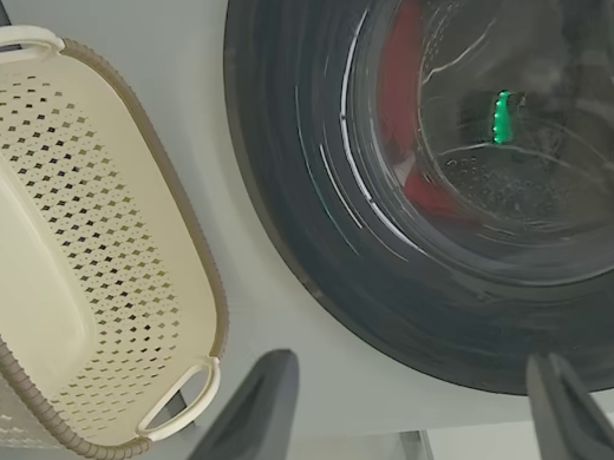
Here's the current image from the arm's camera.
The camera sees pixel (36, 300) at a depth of 57.9 centimetres.
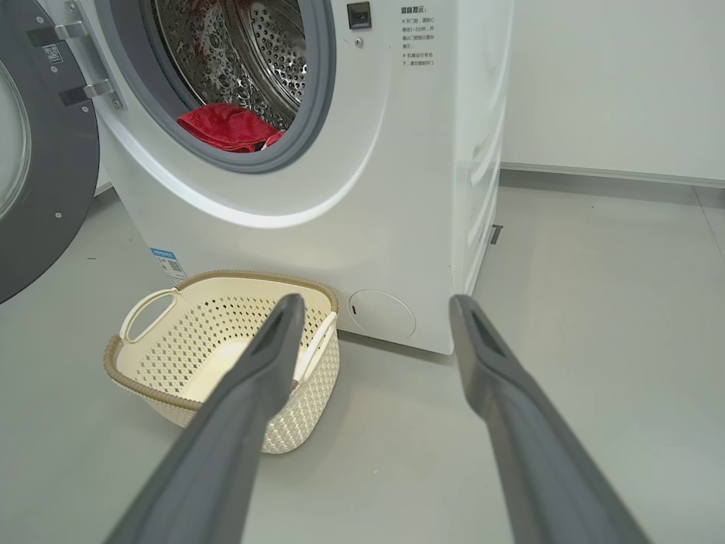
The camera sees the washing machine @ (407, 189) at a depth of 41.7 centimetres.
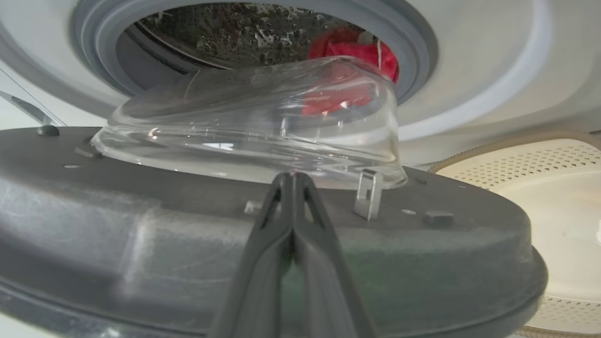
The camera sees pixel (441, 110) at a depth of 30.6 centimetres.
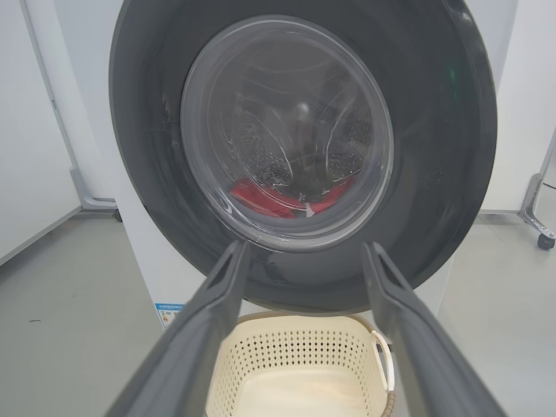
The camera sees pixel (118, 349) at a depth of 66.7 centimetres.
